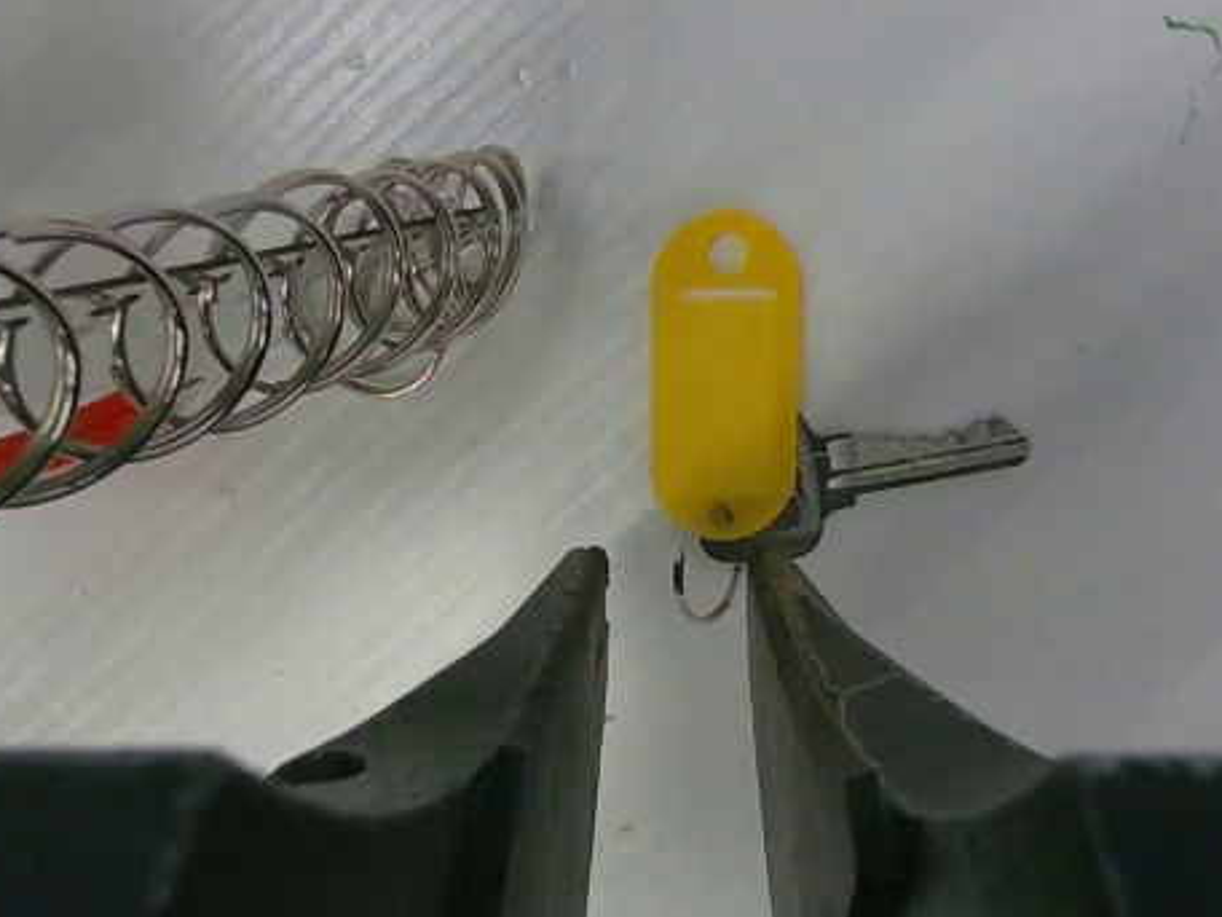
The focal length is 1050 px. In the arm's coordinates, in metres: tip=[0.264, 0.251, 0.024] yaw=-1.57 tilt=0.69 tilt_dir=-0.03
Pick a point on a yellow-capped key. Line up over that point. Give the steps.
Yellow-capped key: at (724, 282)
Where the gripper would land: (676, 538)
Error right in the image ≈ 0.007 m
Error up in the image ≈ 0.039 m
Image right, in the arm's axes = (cos(yaw), sin(yaw)) = (cos(-1.57), sin(-1.57)) = (0.001, -1.000)
Image up, in the arm's axes = (-sin(yaw), cos(yaw)) = (1.000, 0.001)
Move = error right * image right + error up * image up = 0.007 * (0.001, -1.000) + 0.039 * (1.000, 0.001) = (0.039, -0.007) m
Goal = tip + move = (0.264, 0.251) + (0.039, -0.007) = (0.303, 0.244) m
Length of the move = sqrt(0.039^2 + (-0.007)^2) = 0.040 m
Lined up already (within 0.02 m)? 0.040 >= 0.02, so no
